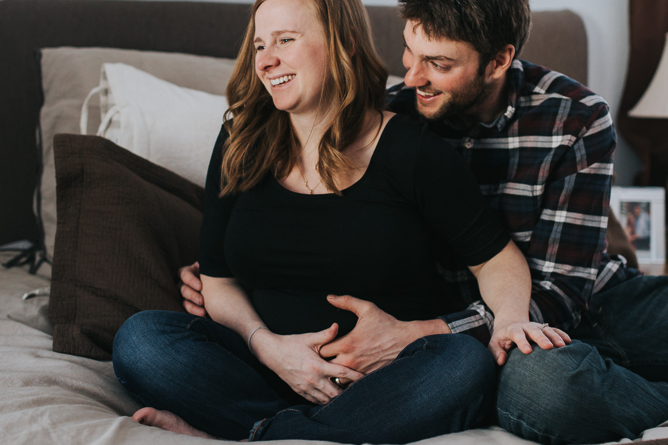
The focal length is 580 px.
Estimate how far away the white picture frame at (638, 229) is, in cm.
202.0
